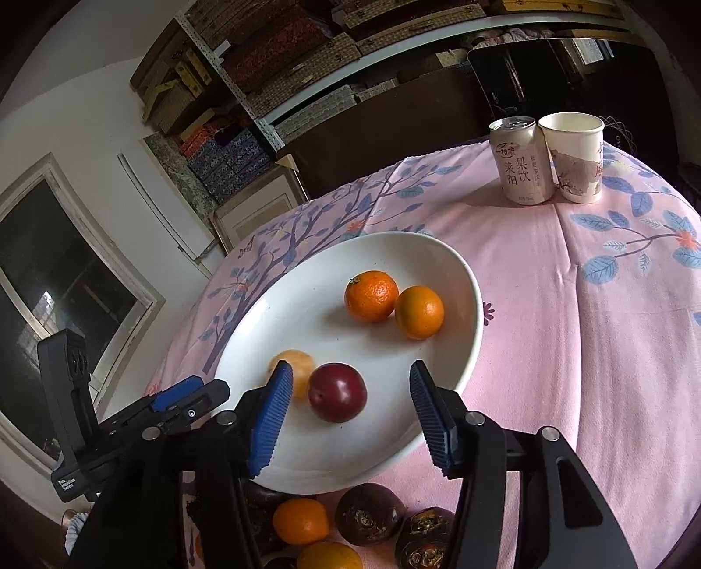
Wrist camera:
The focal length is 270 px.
nearer the camera, pixel (187, 260) or pixel (326, 69) - pixel (326, 69)
closest between pixel (513, 327) and pixel (146, 188) - pixel (513, 327)
pixel (440, 310) z distance from camera - 6.9 in
